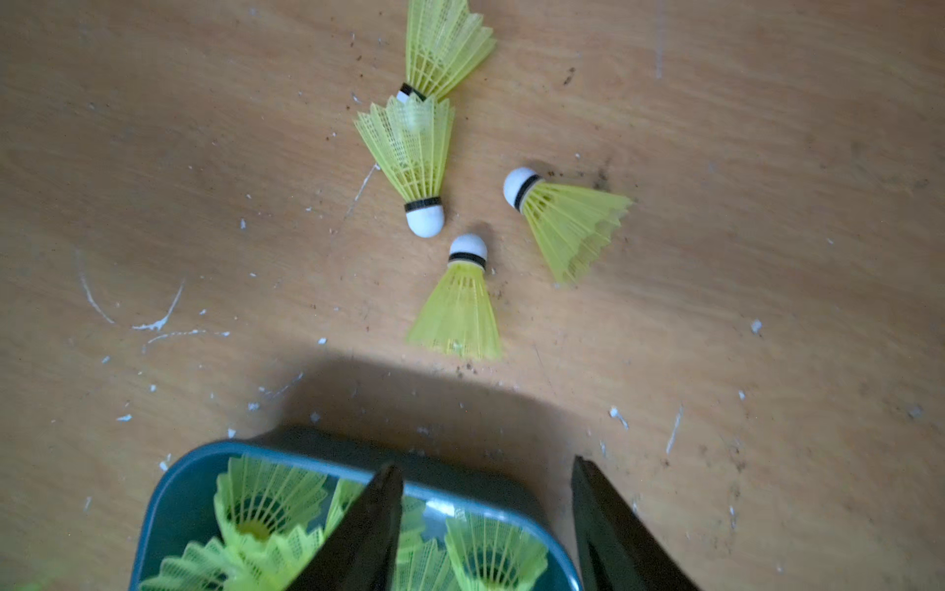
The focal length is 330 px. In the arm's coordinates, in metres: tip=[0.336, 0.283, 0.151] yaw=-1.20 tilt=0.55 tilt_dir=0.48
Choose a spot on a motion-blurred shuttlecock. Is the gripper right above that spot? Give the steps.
Motion-blurred shuttlecock: at (405, 130)
Where the gripper would land: (489, 387)
Offset right in the image ≈ -0.055 m
Offset up in the image ≈ 0.162 m
Image right, in the arm's axes = (cos(yaw), sin(yaw)) = (cos(-1.20), sin(-1.20)) = (0.362, -0.932)
Image up, in the arm's axes = (-sin(yaw), cos(yaw)) = (0.932, 0.362)
Move = offset right × image right + offset up × image up = -0.055 × (0.362, -0.932) + 0.162 × (0.932, 0.362) = (0.131, 0.110) m
New position = tip + move = (0.336, 0.283) + (0.131, 0.110) = (0.467, 0.393) m
Distance to move = √(0.131² + 0.110²) = 0.171 m
Lined up (within 0.02 m)? 0.171 ≥ 0.02, so no
